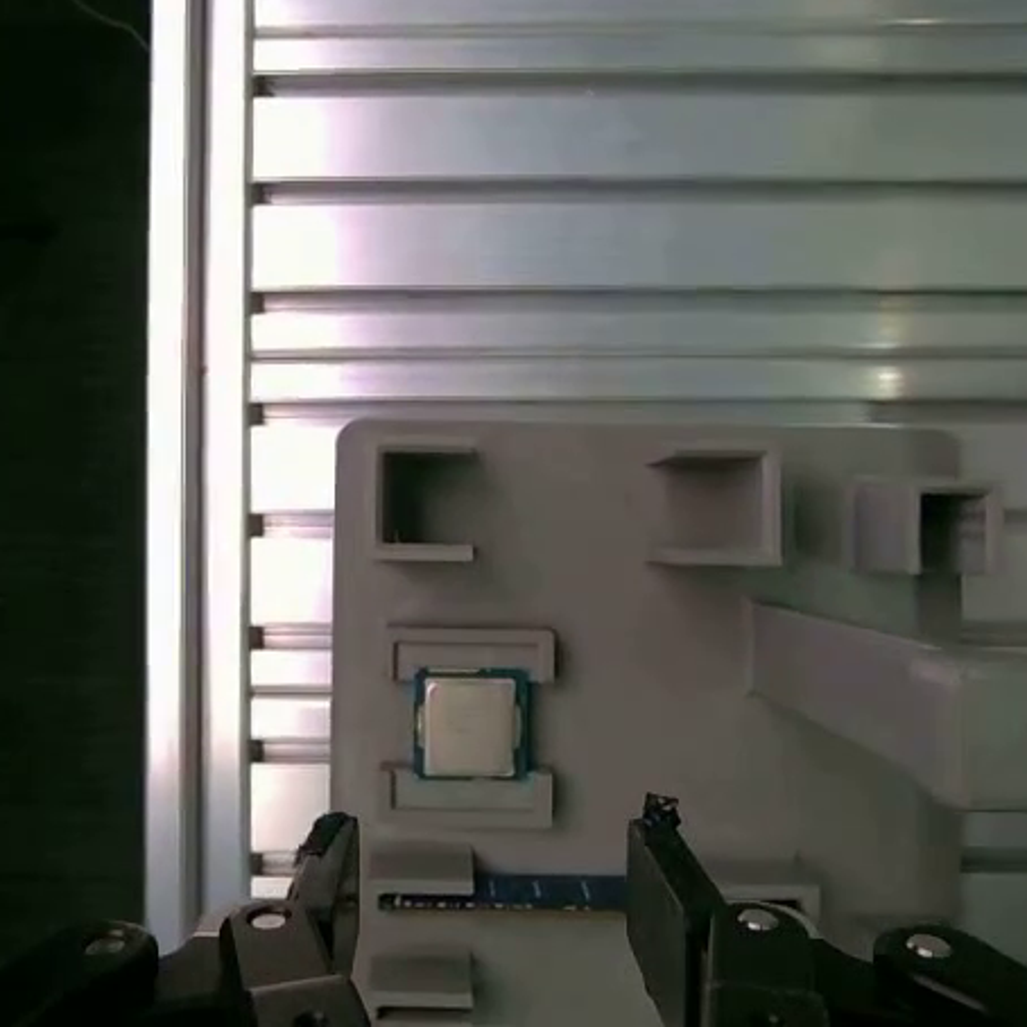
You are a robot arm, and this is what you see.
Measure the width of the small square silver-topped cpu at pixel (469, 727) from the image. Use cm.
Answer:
3.8 centimeters
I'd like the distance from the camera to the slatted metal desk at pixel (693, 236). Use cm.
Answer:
32.3 centimeters
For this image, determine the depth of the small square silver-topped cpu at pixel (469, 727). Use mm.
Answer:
298 millimeters
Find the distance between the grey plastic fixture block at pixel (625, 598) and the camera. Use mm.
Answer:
312 millimeters
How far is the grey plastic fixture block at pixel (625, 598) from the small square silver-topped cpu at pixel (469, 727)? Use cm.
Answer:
7.0 centimeters
